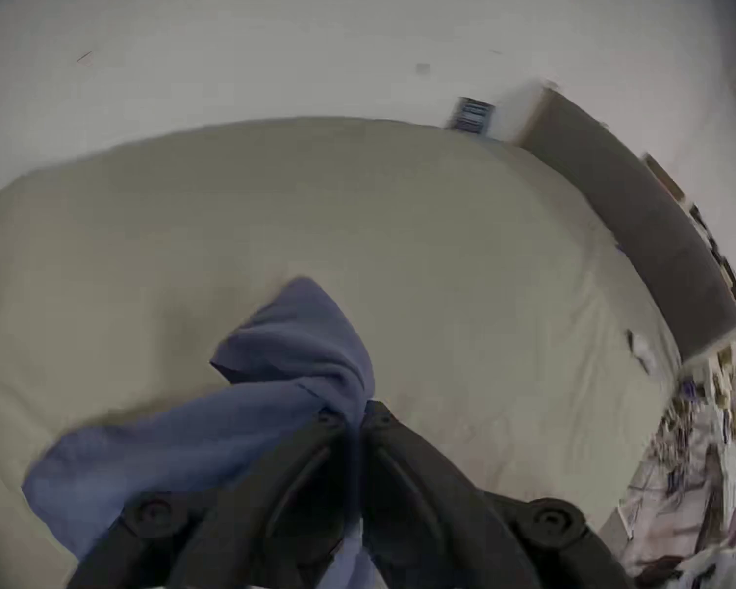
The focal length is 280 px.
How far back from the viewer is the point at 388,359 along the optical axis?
338 mm

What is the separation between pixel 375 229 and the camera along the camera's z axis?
45.9 centimetres

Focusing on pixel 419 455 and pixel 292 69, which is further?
pixel 292 69

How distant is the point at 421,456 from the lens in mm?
72

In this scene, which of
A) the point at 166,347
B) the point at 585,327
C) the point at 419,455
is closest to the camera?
the point at 419,455

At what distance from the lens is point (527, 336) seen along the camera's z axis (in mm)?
418

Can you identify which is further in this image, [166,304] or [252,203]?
[252,203]

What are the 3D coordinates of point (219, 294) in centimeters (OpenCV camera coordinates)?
(-19.1, 0.1, 32.6)

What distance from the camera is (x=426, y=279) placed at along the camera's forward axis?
425 millimetres

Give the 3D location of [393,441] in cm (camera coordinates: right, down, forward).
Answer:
(0.8, 4.7, 8.1)

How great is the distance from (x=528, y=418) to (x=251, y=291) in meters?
0.428

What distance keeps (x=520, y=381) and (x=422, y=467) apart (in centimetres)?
38.1

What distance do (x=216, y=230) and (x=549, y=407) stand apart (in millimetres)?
590

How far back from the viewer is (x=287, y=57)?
1.749 feet

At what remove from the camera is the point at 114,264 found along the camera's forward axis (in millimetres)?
300

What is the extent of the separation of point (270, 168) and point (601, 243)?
0.947m

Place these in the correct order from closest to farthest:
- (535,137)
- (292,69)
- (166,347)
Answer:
1. (166,347)
2. (292,69)
3. (535,137)

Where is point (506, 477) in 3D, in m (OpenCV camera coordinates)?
(0.183, 0.241, 0.286)

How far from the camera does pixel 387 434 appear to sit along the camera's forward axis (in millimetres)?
86

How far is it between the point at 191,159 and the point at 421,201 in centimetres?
50.1

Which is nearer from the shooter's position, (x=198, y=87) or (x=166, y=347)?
(x=166, y=347)

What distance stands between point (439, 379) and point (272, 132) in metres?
0.651

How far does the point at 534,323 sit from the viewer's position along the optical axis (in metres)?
0.437
